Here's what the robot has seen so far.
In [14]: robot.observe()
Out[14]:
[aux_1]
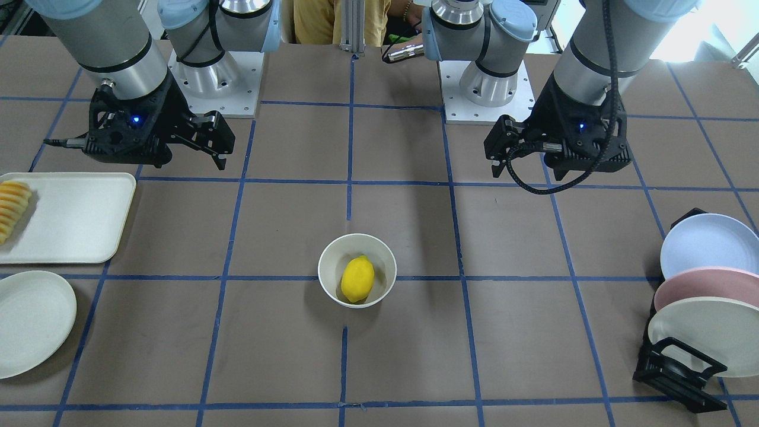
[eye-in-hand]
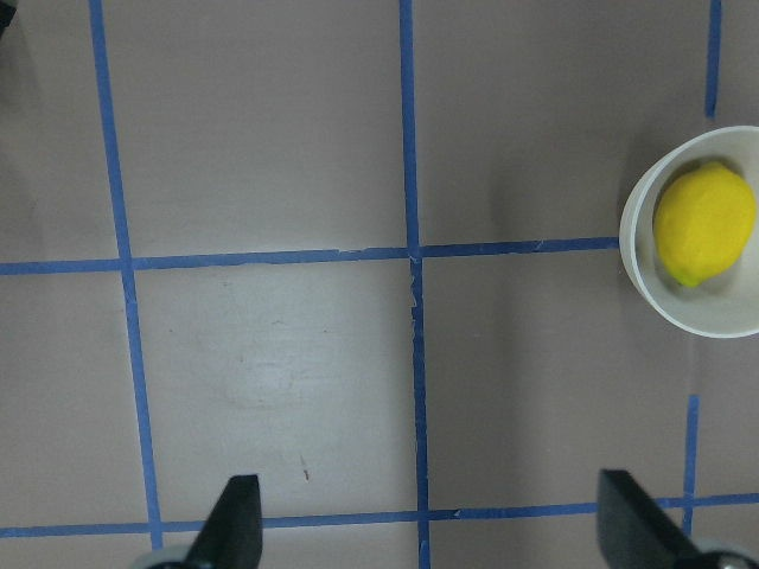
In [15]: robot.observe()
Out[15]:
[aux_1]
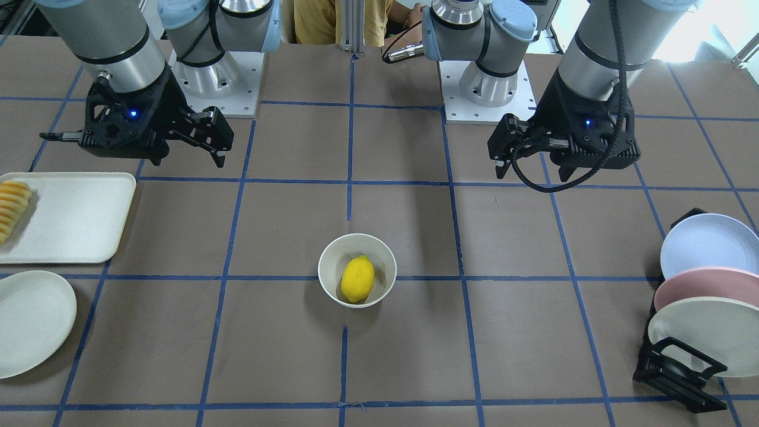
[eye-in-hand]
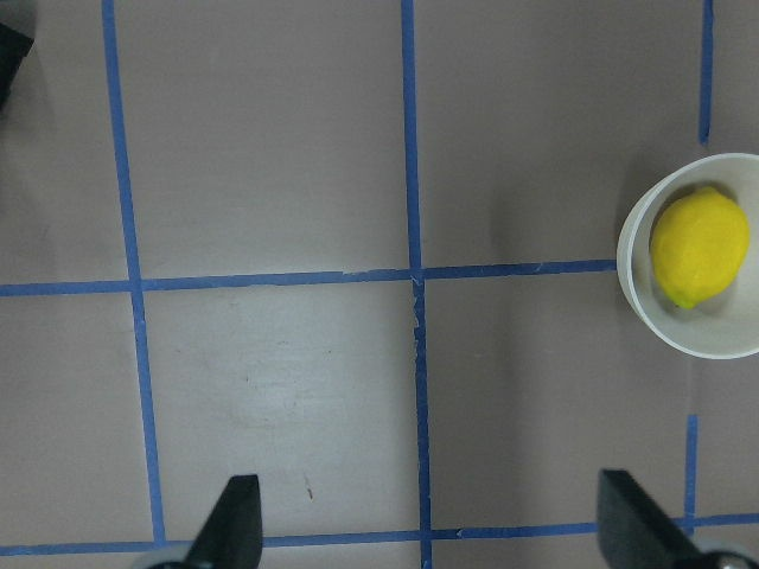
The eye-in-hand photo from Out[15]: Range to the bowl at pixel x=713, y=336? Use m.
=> 0.432 meters
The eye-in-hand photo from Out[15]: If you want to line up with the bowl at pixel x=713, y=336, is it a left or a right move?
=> right
